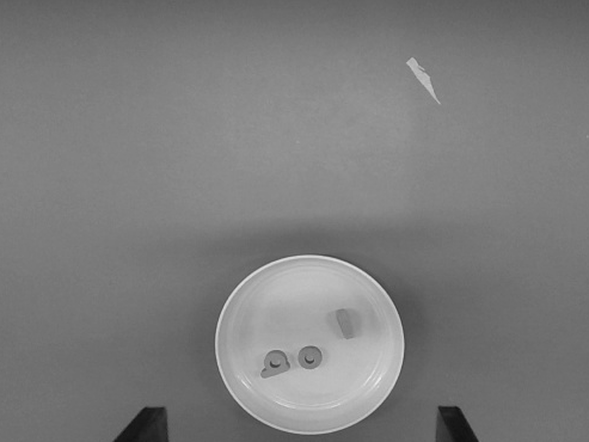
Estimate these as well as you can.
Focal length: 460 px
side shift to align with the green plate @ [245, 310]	left 8.3 centimetres
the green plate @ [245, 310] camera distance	49.6 centimetres
